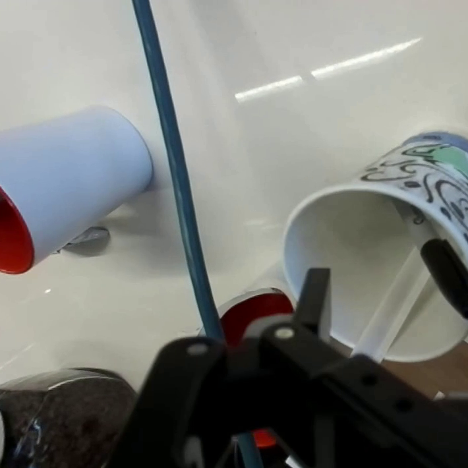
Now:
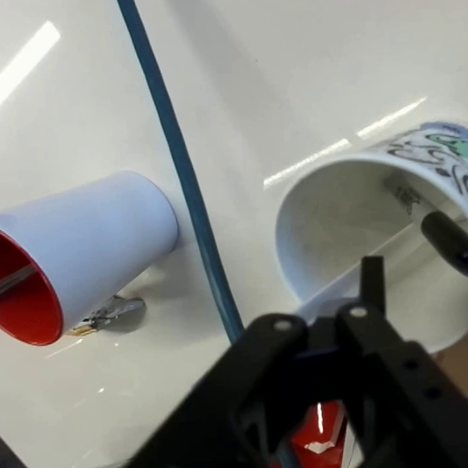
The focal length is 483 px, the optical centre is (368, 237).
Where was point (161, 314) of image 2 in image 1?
[126, 246]
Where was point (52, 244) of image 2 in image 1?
[28, 184]
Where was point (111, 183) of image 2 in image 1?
[89, 120]
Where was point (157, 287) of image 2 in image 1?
[124, 221]
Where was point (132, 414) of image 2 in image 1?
[86, 329]
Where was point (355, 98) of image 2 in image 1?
[346, 91]
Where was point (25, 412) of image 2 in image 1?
out of view
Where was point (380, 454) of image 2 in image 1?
on the gripper
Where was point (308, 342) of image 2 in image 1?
on the gripper
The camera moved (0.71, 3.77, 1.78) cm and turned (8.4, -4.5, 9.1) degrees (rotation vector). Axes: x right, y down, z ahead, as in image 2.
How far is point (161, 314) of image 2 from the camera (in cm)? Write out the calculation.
In image 1: (126, 246)
Lens distortion: small
Without the rotation = (126, 246) rotated by (-8.4, 4.5, -9.1) degrees = (178, 351)
Disparity in y = 351 - 314 = 37 px
Pixels from centre = 351 - 237 = 114 px
Depth = (focal length × move down - pixels from centre × move ahead) / disparity = (483 × 3.77 - 114 × 1.78) / 37 = (1820.91 - 202.92) / 37 = 1617.99 / 37 = 43.7 cm
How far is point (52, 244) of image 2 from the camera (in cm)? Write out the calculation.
In image 1: (28, 184)
Lens distortion: small
Without the rotation = (28, 184) rotated by (-8.4, 4.5, -9.1) degrees = (83, 305)
Disparity in y = 305 - 244 = 61 px
Pixels from centre = 305 - 237 = 68 px
Depth = (focal length × move down - pixels from centre × move ahead) / disparity = (483 × 3.77 - 68 × 1.78) / 61 = (1820.91 - 121.04) / 61 = 1699.87 / 61 = 27.9 cm
